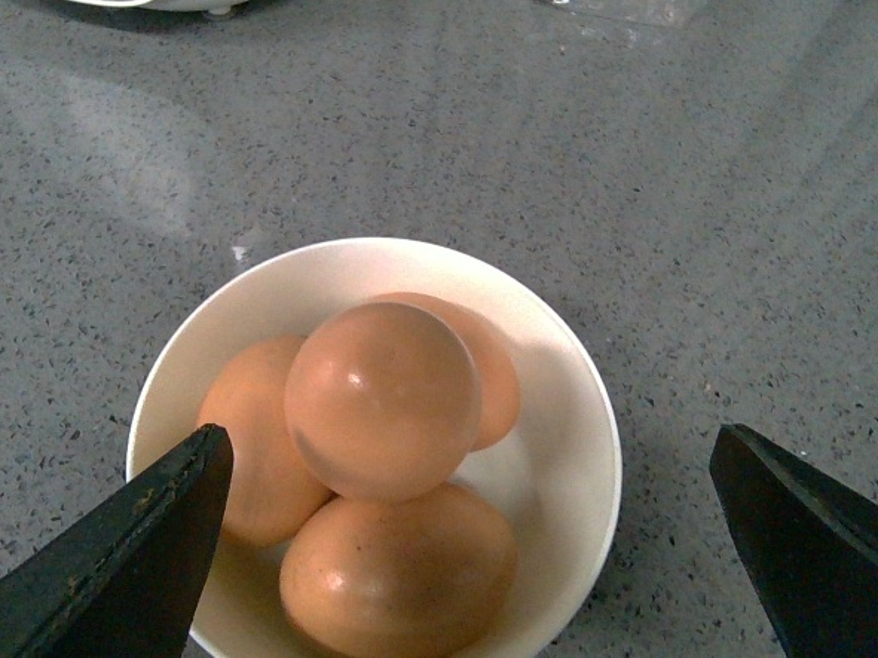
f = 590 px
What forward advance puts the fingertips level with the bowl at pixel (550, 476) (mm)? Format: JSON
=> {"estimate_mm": 43}
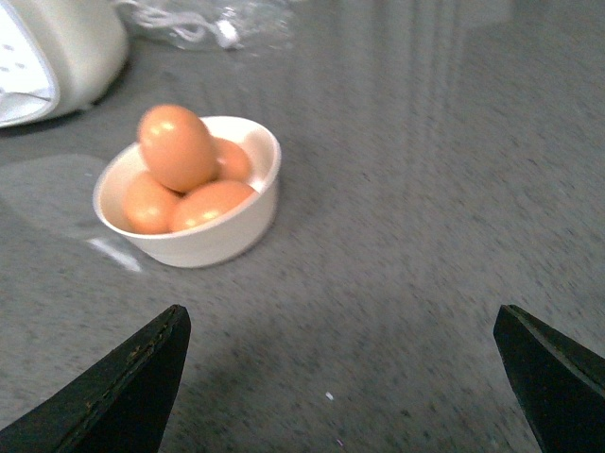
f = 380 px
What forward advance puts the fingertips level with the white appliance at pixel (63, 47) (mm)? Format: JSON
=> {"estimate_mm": 331}
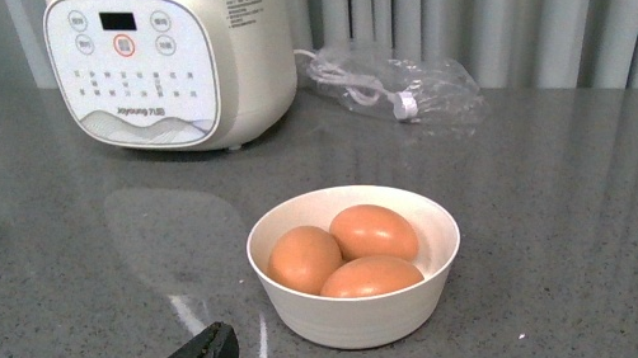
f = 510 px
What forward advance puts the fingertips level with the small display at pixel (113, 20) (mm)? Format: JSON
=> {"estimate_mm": 370}
